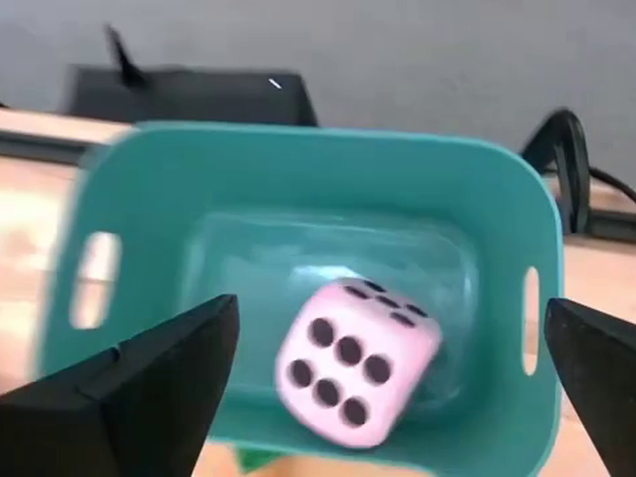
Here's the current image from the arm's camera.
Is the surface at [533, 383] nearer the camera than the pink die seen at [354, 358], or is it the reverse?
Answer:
The surface at [533, 383].
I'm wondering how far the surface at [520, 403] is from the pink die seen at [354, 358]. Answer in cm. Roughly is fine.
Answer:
About 10 cm.
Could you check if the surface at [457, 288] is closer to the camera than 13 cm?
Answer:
No.
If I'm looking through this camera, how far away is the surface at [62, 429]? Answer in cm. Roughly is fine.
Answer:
About 5 cm.
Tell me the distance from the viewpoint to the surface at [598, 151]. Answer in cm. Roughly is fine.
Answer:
About 119 cm.
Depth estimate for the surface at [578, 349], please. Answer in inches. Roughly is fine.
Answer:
About 3 in.
